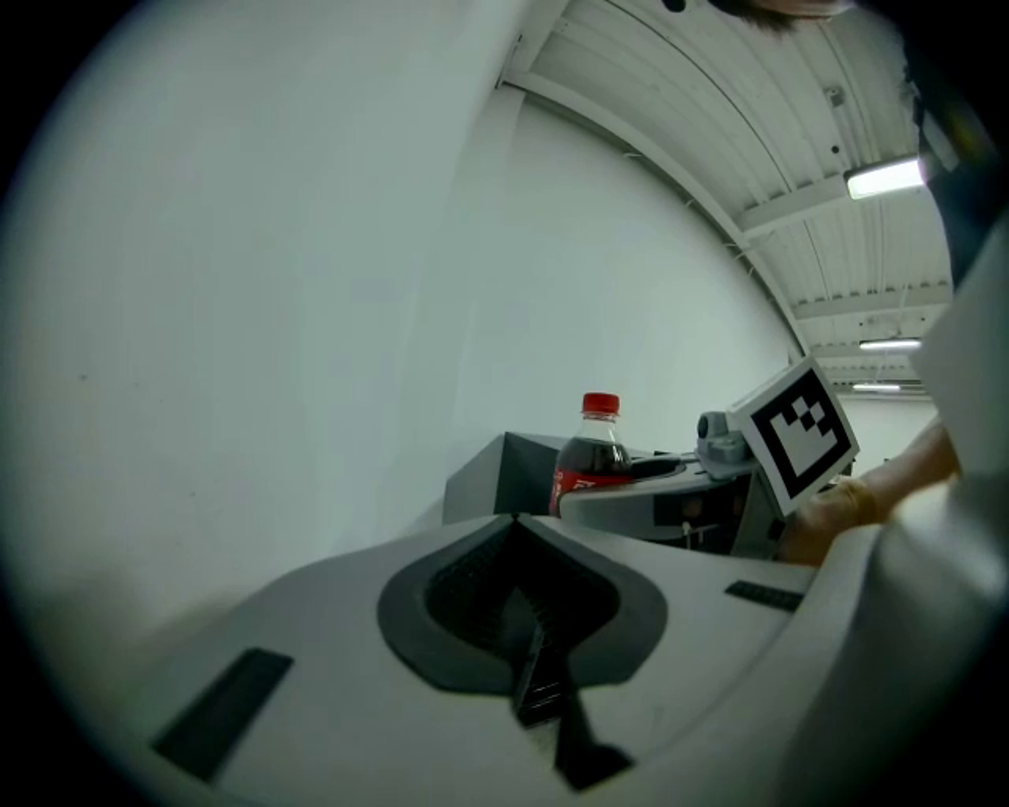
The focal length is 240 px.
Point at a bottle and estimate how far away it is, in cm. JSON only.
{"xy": [593, 457], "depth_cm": 16.6}
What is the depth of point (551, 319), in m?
0.784
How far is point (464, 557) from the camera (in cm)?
6.9
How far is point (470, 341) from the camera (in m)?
0.690
